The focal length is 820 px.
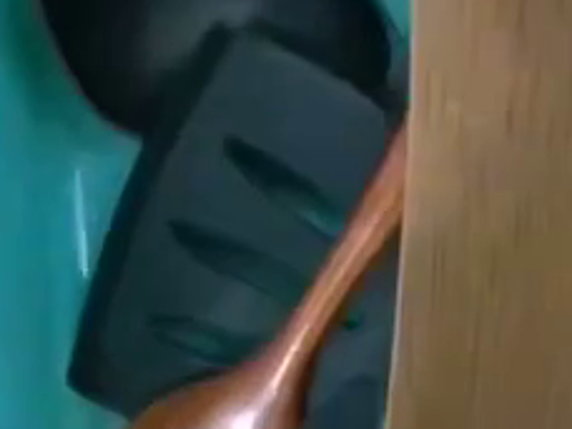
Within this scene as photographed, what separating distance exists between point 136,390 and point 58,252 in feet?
0.150

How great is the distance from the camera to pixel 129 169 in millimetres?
250

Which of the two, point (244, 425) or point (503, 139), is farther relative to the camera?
point (244, 425)

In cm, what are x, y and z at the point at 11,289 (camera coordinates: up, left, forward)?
(-2.0, 7.0, 22.0)

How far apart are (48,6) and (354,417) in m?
0.167

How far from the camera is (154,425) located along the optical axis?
231mm

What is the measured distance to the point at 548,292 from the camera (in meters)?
0.066

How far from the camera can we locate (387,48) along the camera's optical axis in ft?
0.810

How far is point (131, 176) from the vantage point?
0.771 ft

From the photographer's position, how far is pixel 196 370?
0.753ft

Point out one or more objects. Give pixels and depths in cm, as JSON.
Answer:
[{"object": "black slotted turner", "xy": [222, 242], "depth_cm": 22.9}, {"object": "brown wooden spoon", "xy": [247, 395], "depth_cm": 22.1}, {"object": "light wooden spatula", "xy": [548, 156], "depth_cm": 6.0}]

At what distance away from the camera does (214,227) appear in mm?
229

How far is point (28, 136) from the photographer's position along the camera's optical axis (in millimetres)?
233

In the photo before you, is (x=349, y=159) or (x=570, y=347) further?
(x=349, y=159)

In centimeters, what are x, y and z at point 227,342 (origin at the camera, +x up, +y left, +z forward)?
(-3.6, 1.6, 22.8)

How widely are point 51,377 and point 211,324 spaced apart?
4.9 cm
